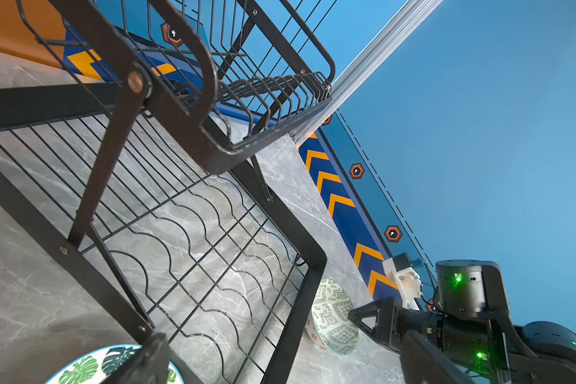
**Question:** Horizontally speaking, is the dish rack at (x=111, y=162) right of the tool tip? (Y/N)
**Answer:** N

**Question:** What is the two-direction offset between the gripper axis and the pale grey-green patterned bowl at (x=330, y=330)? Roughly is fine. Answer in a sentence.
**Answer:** The sideways and vertical offset from the gripper's axis to the pale grey-green patterned bowl at (x=330, y=330) is 0.07 m to the right and 0.28 m down.

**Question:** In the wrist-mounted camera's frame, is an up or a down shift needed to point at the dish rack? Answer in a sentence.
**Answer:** From the wrist cam's viewpoint, getting the tool on the dish rack means going up.

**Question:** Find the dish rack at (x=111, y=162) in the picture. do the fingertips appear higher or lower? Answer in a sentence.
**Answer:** In the picture, the fingertips appear lower than the dish rack at (x=111, y=162).

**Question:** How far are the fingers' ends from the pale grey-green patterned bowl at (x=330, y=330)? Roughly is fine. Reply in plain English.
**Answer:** Straight-line range from the fingertips to the pale grey-green patterned bowl at (x=330, y=330): 0.37 m.

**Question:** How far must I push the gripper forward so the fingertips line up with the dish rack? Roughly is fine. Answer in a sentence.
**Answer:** The forward distance from the fingertips along the gripper's axis to the dish rack is 0.08 m.

